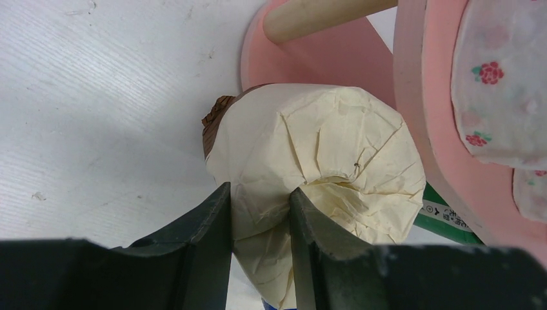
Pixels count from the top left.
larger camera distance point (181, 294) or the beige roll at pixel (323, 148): the beige roll at pixel (323, 148)
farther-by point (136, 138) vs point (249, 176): 11.3 cm
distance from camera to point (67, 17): 20.5 cm
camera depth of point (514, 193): 19.5 cm
